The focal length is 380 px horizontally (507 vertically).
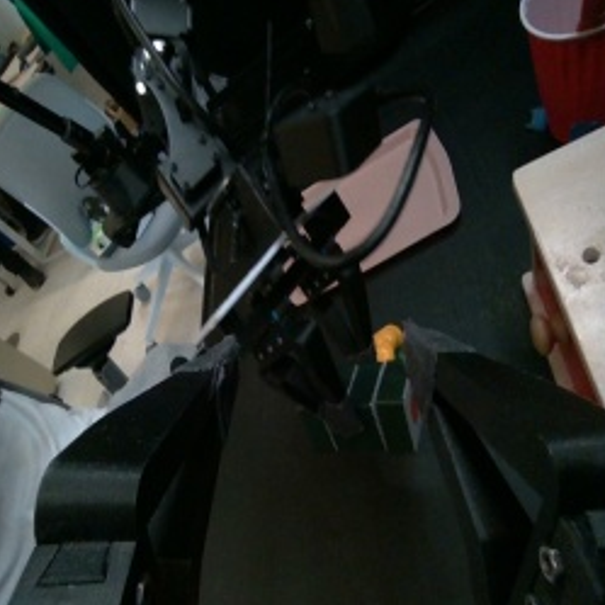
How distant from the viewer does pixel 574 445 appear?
72mm

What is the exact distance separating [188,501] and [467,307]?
1.126 feet

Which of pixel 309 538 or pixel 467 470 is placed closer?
pixel 467 470

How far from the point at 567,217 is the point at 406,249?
20.8 centimetres

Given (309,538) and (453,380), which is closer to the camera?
(453,380)

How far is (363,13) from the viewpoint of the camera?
2.096ft

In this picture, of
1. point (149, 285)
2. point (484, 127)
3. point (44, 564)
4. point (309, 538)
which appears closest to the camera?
point (44, 564)

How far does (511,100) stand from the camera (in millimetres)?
479

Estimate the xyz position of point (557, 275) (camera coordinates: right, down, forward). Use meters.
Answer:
(0.163, -0.013, 0.241)

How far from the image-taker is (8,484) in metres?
0.618

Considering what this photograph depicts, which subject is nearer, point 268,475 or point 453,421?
point 453,421

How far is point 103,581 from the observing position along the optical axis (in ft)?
0.217

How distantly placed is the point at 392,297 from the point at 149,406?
14.53 inches

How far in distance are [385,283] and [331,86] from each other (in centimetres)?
38.0

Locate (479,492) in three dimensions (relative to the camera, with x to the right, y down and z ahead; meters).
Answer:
(0.050, 0.040, 0.107)

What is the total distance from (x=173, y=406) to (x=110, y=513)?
0.026m

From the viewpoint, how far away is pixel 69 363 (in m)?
0.802

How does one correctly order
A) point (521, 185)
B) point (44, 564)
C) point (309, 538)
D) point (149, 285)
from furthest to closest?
point (149, 285), point (309, 538), point (521, 185), point (44, 564)

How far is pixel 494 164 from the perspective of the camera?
0.448 meters

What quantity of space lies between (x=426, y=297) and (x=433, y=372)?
1.013 ft

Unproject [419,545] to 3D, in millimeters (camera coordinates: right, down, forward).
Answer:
(96, 151, 313)

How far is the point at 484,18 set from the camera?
1.896 feet

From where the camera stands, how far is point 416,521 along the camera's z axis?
1.057ft
